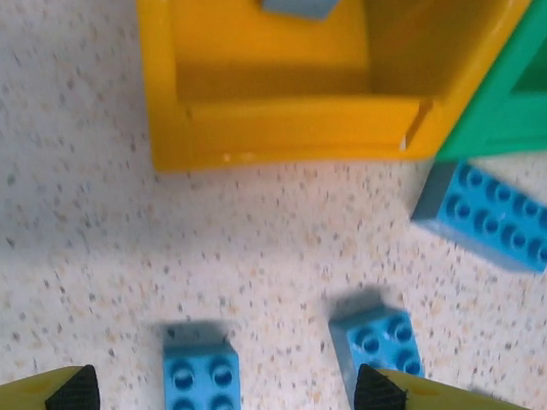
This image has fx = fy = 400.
- Camera's view: is rightward or leftward the way to push the blue brick at (202, 374) so it ends up touching the small blue lego at (375, 336)?
= rightward
- Suppose the robot is aiming for the small blue lego at (375, 336) but is positioned above the blue brick at (202, 374) by mistake. To fix this, should it move right or left?
= right
